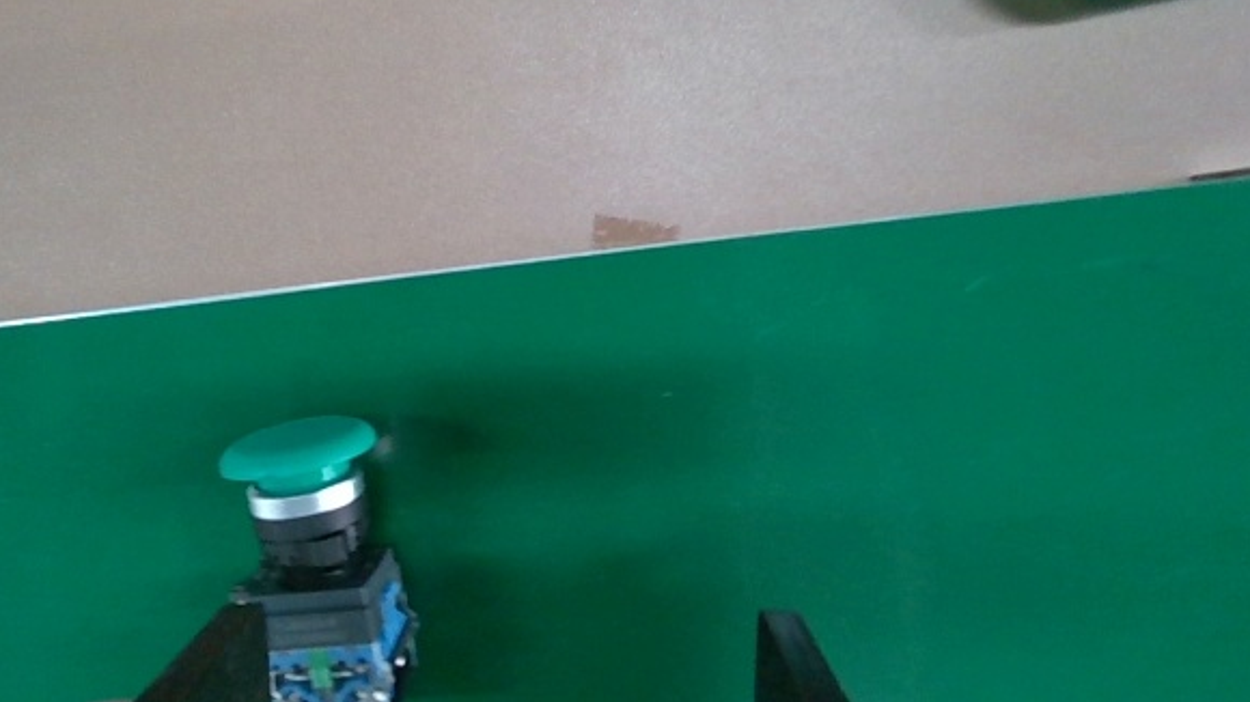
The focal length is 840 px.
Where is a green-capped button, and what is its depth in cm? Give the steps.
Pixel: (302, 455)
Opposite edges: (221, 472), (376, 441)
Size in pixels = sqrt((376 - 221)^2 + (472 - 441)^2) = 158 px
Real size: about 3.9 cm
Distance = focal length * real size / size in pixels = 840 * 3.9 / 158 = 20.7 cm
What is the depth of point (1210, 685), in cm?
22.3
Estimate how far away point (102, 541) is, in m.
0.234
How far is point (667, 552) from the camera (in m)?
0.228
